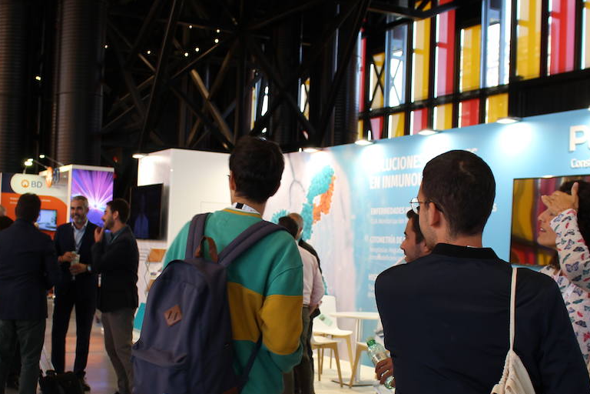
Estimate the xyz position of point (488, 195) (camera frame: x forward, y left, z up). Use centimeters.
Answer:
(151, -37, 0)

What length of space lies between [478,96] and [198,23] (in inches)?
210

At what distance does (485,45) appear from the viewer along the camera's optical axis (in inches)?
582

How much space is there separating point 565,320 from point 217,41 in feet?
48.5

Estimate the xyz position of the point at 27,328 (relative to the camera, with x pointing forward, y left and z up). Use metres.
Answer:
(4.93, 1.73, -0.85)

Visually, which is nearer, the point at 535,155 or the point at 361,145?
the point at 535,155

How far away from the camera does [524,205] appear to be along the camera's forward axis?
6820 millimetres

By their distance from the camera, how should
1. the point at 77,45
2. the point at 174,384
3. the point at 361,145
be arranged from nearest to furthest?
the point at 174,384 → the point at 361,145 → the point at 77,45

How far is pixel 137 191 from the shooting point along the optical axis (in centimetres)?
1118

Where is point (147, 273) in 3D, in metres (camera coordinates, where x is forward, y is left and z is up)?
(10.58, 2.03, -1.05)

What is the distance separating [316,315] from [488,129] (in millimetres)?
2549

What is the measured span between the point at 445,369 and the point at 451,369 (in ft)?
0.03

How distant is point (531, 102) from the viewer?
1370cm

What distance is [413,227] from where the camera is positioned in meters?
2.71

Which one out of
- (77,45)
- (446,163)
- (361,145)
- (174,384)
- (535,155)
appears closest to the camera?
(446,163)

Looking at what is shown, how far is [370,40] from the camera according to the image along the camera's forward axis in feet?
58.0

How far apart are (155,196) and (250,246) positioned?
8710mm

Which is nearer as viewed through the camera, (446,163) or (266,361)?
(446,163)

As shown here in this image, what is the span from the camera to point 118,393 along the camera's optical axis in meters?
5.83

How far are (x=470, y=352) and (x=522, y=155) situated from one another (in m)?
5.82

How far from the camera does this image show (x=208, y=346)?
6.25ft

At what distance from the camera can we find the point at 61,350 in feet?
20.6

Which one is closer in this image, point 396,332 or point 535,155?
point 396,332
